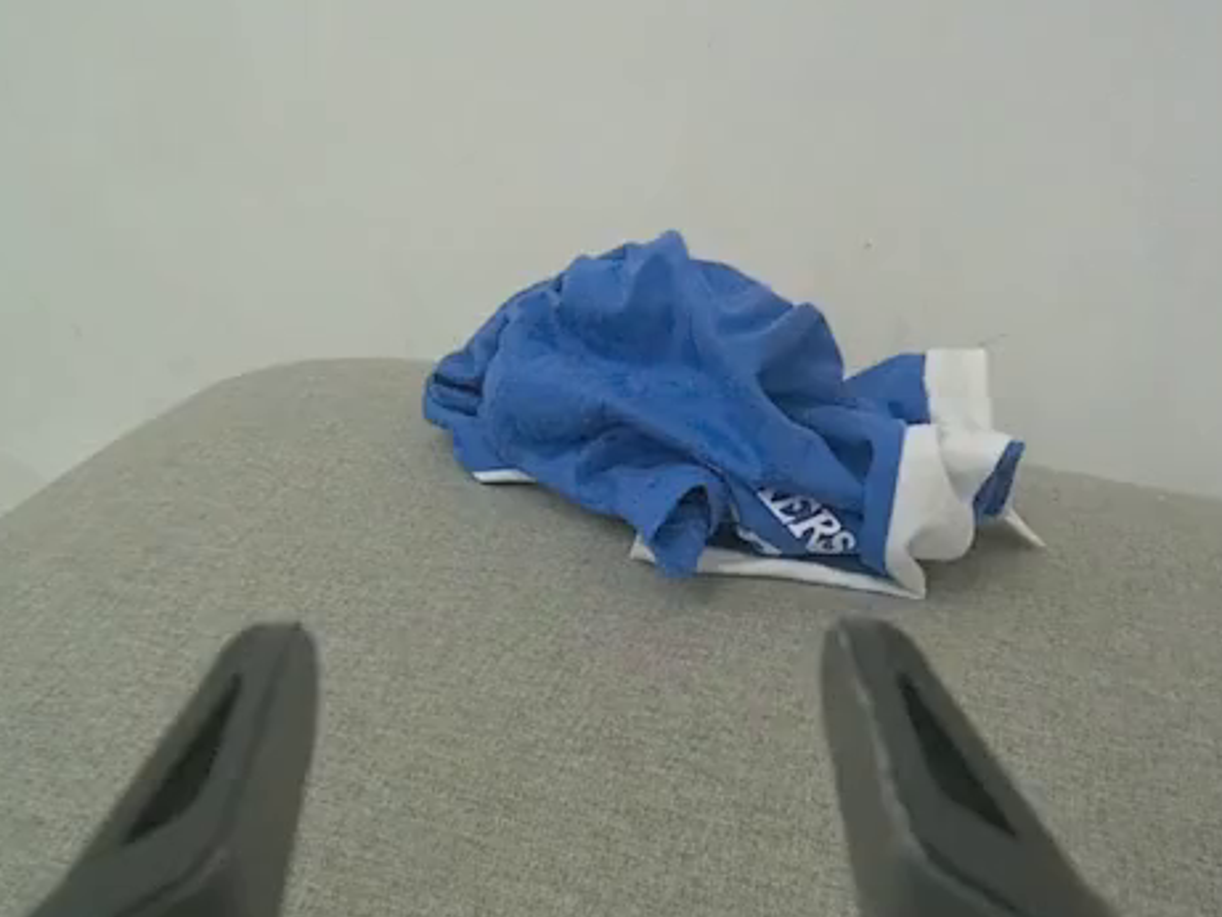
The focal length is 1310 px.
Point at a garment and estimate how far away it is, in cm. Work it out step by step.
Location: (653, 393)
Opposite edges: (684, 575), (789, 303)
Span in pixels = √((789 - 684)² + (575 - 303)²) = 292 px
Real span ≈ 8.8 cm
Distance from the camera = focal length · real span / span in pixels = 1310 · 8.8 / 292 = 39.5 cm
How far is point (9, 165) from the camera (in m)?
0.807
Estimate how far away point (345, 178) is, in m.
0.730
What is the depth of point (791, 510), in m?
0.392
